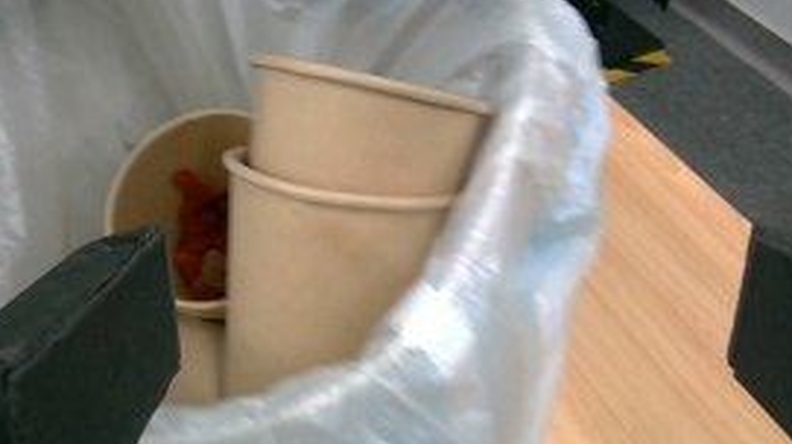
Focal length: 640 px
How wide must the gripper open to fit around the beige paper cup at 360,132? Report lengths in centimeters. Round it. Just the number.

3

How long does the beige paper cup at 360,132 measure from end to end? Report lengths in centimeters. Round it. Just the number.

6

